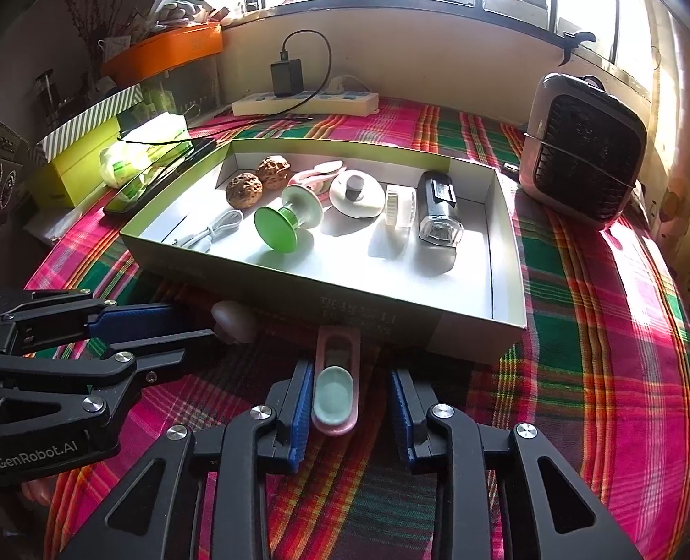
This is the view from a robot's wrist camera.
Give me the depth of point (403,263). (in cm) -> 17
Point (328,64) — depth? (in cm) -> 43
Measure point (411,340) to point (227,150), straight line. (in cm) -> 24
